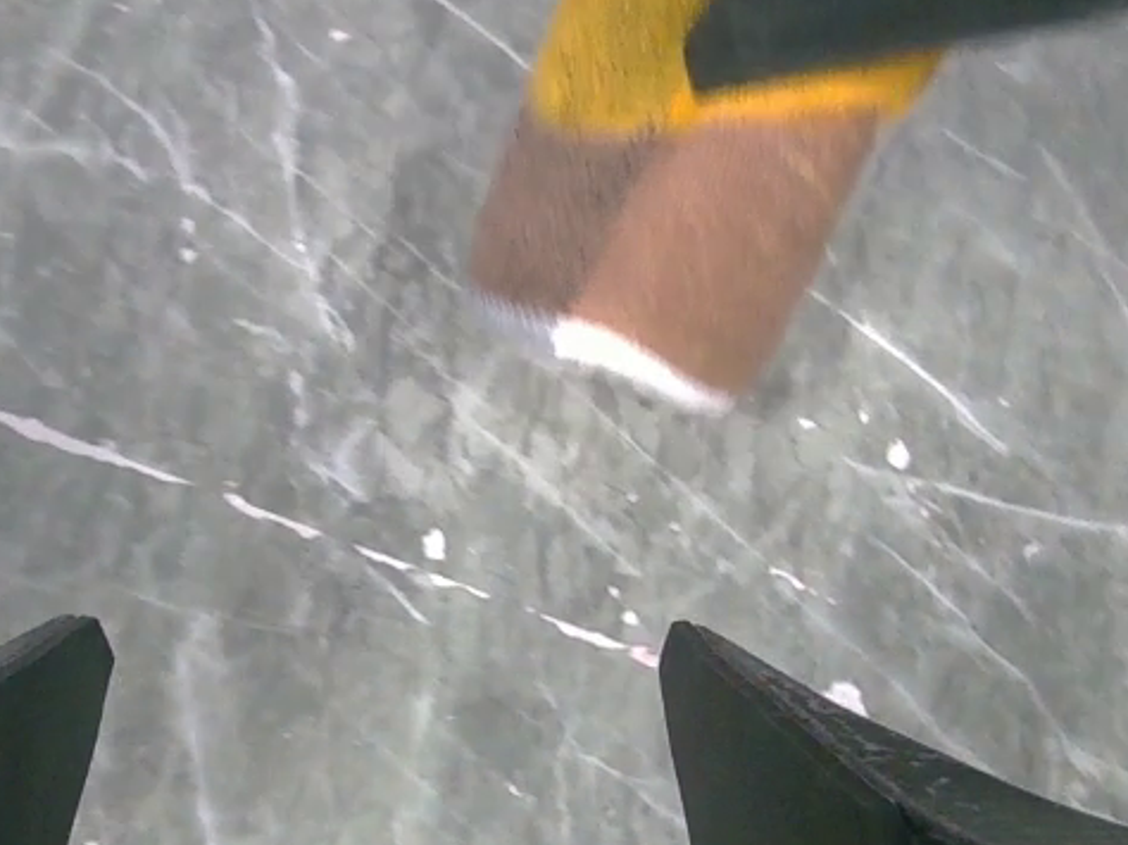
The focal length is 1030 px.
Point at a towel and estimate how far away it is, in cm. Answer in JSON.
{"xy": [672, 191], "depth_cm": 21.3}
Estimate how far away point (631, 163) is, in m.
0.214
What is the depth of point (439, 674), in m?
0.293
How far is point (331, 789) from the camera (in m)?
0.286
